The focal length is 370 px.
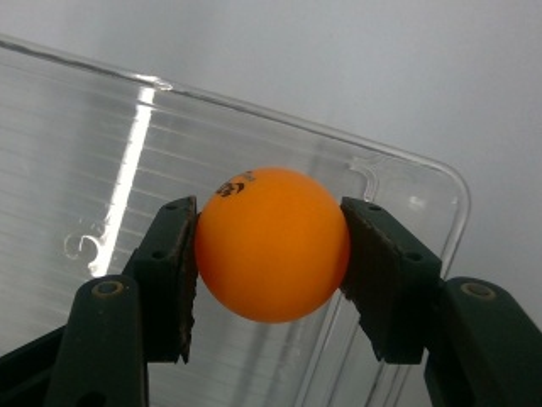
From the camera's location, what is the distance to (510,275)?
18.2 centimetres

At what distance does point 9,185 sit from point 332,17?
0.18 m

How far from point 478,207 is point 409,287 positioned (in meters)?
0.13

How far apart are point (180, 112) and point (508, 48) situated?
0.482ft

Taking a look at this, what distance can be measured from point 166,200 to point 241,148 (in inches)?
1.75

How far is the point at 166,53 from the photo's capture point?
0.17m

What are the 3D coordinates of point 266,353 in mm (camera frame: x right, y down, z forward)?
(-3, 76, 187)

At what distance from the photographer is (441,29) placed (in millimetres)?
166

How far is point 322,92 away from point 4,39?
0.512ft

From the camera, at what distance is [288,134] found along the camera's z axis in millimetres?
173

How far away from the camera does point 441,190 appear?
177mm

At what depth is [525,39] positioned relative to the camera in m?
0.17

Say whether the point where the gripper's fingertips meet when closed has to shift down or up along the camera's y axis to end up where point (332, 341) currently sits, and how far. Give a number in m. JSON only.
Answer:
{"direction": "down", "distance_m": 0.062}

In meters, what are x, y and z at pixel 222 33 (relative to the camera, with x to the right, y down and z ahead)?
(-0.022, -0.078, 0.167)

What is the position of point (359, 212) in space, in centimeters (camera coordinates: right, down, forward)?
(2.1, 0.2, 8.9)

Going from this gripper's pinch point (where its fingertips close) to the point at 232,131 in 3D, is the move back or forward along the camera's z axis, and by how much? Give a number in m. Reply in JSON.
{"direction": "forward", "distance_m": 0.058}

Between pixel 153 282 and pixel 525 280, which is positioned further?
pixel 525 280

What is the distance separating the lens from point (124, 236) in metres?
0.18

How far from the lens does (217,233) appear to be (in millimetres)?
76

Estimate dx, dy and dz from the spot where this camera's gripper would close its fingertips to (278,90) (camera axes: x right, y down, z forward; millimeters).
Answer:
(4, -59, 56)

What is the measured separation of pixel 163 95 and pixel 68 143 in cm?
5.3

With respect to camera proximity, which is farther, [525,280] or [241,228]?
[525,280]

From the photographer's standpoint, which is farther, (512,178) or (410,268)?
(512,178)

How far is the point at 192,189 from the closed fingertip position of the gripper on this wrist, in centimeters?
7.3

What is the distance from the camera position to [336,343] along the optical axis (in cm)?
18.9
